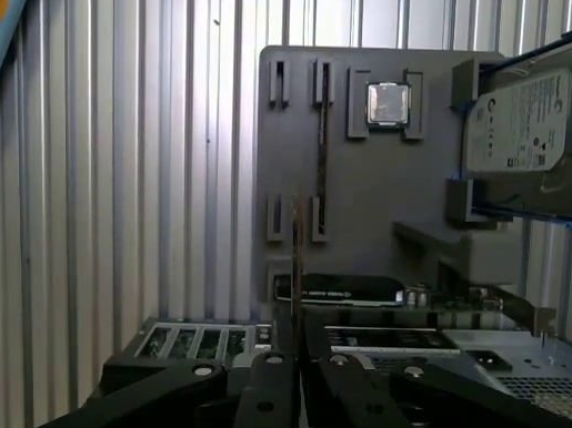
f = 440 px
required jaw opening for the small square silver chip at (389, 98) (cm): 3.4
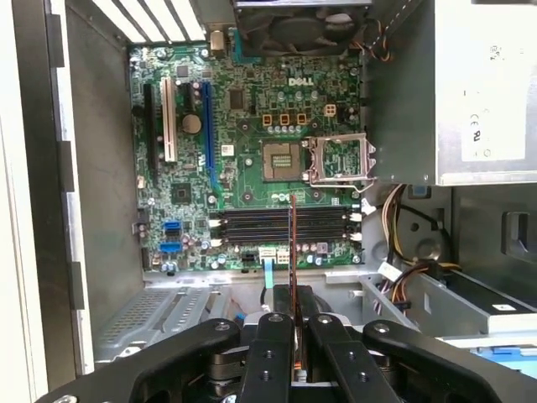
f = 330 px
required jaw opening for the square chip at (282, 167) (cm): 4.1
